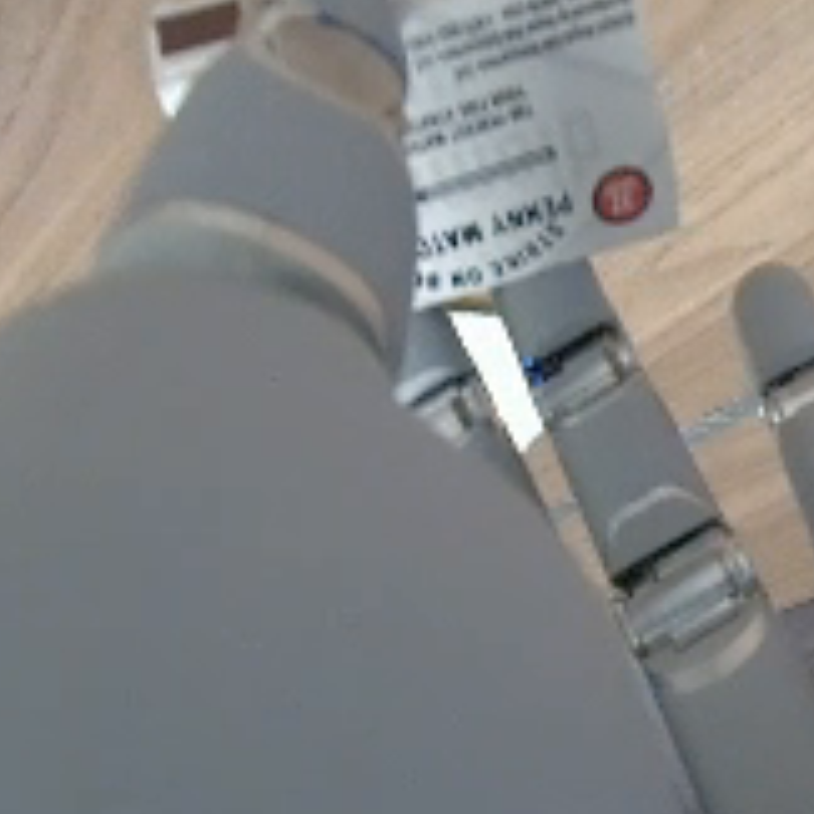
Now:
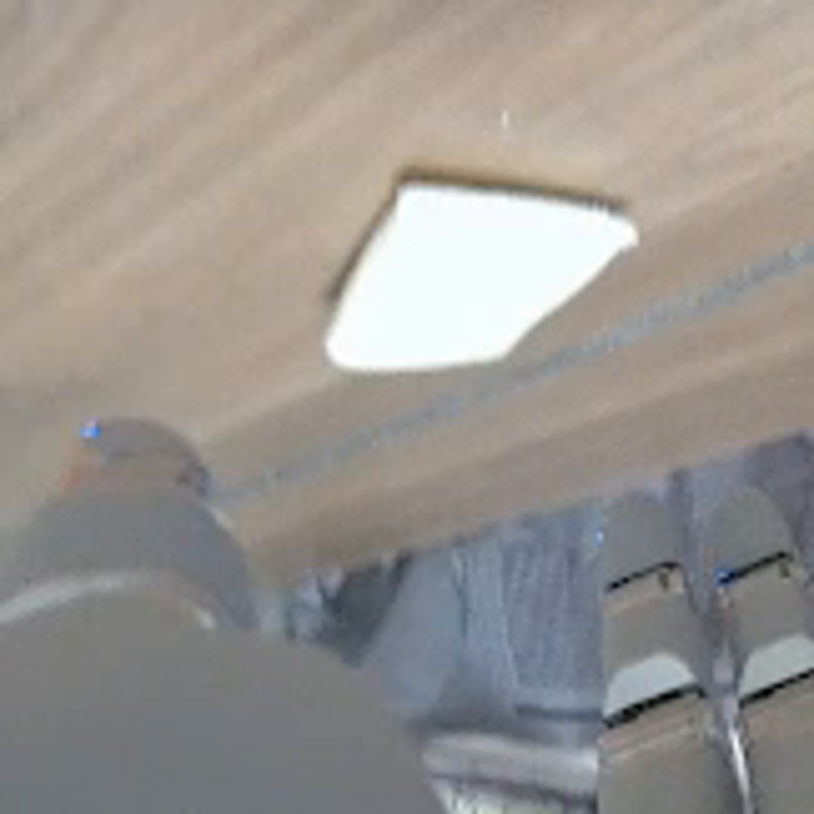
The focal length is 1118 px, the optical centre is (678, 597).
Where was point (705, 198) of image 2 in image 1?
[681, 312]
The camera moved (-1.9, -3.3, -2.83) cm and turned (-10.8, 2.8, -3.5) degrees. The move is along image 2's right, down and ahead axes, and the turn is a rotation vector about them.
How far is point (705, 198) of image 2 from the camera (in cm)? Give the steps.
Match in image 1: (681, 312)
Lens distortion: small, but non-square pixels can throw off triangulation
Depth ~ 38.7 cm
